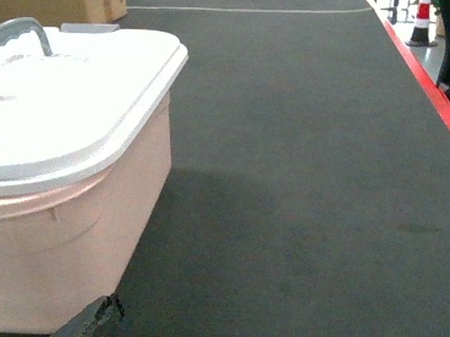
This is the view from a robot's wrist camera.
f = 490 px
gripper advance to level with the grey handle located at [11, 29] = 34.4 centimeters
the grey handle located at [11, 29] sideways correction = 23.1 centimeters to the left
